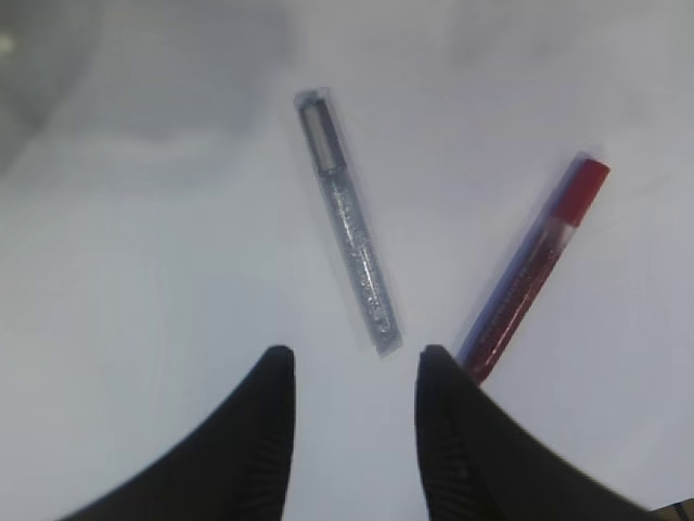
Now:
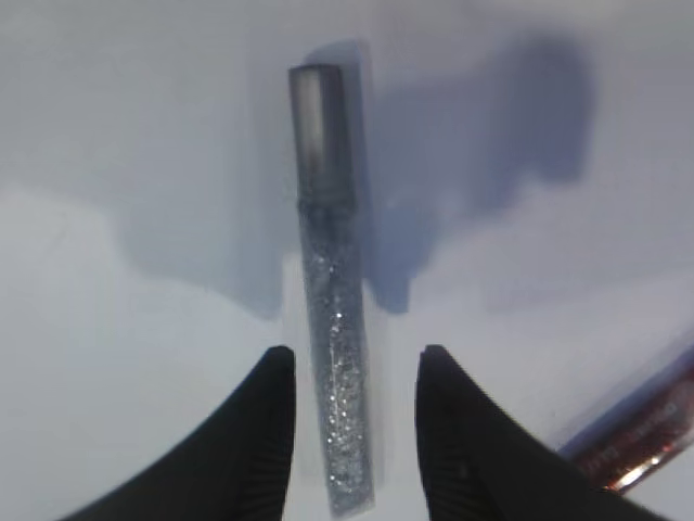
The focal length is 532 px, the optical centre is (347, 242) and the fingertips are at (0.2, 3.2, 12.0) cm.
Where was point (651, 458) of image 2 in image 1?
[544, 266]
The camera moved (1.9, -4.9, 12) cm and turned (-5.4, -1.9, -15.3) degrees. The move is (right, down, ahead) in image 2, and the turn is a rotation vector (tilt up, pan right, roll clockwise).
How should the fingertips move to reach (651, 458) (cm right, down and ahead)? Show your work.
In image 1: (544, 266)
Lens distortion: small
With the camera's turn undone = (544, 266) rotated by (5.4, 1.9, 15.3) degrees = (556, 270)
Disparity in y = 270 − 458 = -188 px
Pixels from centre = 270 − 242 = 28 px
Depth = (focal length × move down − pixels from centre × move ahead) ÷ disparity = (532 × (-4.9) − 28 × 12) ÷ (-188) = (-2606.8 − 336) ÷ (-188) = -2942.8 ÷ (-188) = 15.7 cm
Right of the camera = (x − centre x) × depth ÷ focal length = (651 − 347) × 15.7 ÷ 532 = 9.0 cm
Down from the camera = (y − centre y) × depth ÷ focal length = (458 − 242) × 15.7 ÷ 532 = 6.4 cm
From the fingertips = (right, down, depth) − fingertips = (9.0, 6.4, 15.7) − (0.2, 3.2, 12.0) = (8.8, 3.2, 3.7) cm
Would the fingertips close on that exact spot? no
